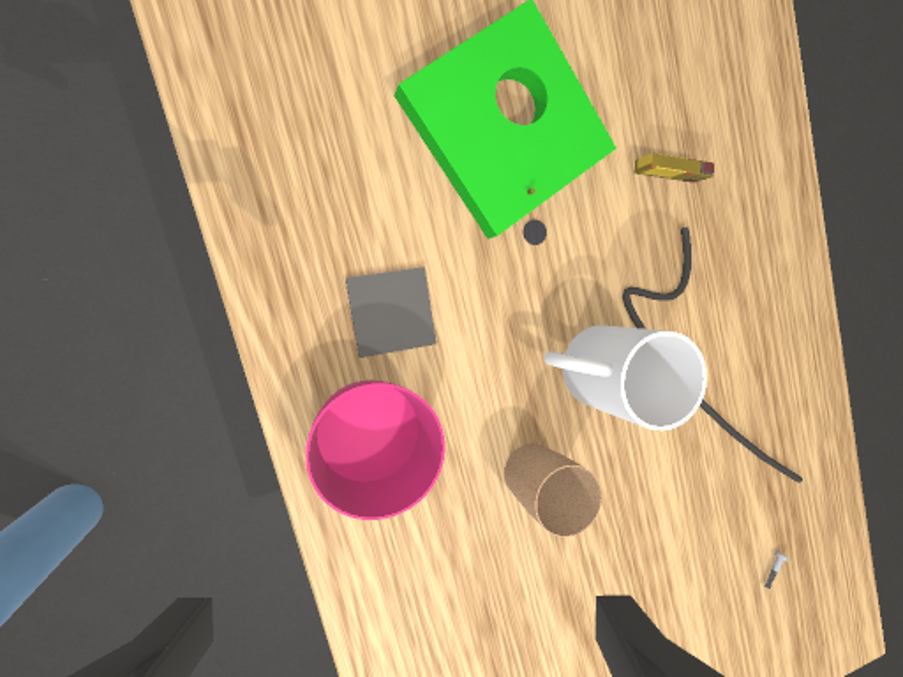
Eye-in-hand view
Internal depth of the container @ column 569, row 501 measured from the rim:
7cm
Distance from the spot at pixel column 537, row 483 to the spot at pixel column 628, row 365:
15cm
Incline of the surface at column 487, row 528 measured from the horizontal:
0°
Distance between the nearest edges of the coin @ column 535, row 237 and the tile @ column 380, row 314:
9cm
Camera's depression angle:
74°
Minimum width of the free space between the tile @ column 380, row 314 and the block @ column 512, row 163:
5cm
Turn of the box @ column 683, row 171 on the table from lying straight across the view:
4°
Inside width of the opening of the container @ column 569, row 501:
5cm
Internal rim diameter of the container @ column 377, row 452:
9cm
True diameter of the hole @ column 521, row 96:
4cm
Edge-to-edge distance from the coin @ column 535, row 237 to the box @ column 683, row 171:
9cm
